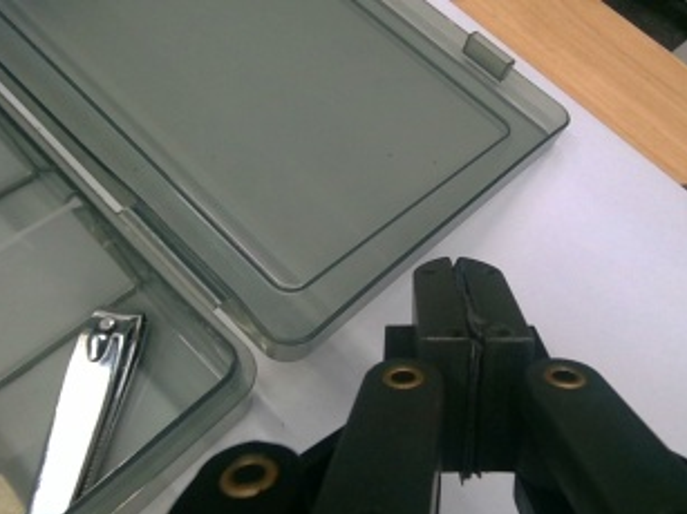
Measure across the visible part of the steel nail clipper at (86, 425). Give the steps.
Actual size ~ 1.2 cm
Opposite edges: (55, 415), (108, 432)
Apparent size = sqrt((108 - 55)**2 + (432 - 415)**2) = 56 px
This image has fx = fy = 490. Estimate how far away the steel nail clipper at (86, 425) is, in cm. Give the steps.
Distance from the camera = focal length * actual size / apparent size = 490 * 1.2 / 56 = 10.5 cm
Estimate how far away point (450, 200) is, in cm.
16.2
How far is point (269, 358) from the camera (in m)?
0.131
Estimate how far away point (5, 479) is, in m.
0.108
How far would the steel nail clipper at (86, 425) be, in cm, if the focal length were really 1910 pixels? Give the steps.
Distance from the camera = focal length * actual size / apparent size = 1910 * 1.2 / 56 = 40.9 cm
